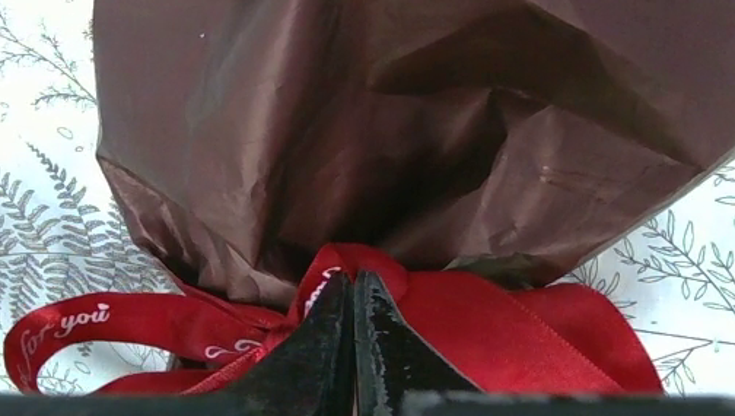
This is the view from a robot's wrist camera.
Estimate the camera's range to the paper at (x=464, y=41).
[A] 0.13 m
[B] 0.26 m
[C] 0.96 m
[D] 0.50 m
[A] 0.13 m
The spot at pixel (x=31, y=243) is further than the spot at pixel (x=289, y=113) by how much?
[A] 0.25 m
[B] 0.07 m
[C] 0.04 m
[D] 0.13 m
[D] 0.13 m
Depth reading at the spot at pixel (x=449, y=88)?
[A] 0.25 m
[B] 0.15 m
[B] 0.15 m
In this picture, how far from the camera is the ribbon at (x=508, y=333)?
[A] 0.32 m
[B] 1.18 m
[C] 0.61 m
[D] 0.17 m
[D] 0.17 m
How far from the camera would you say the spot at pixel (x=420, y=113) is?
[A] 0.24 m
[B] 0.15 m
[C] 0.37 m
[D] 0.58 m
[B] 0.15 m
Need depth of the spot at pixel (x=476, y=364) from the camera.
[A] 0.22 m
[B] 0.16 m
[B] 0.16 m
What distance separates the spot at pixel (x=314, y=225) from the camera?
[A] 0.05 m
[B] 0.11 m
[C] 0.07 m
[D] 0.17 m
[D] 0.17 m
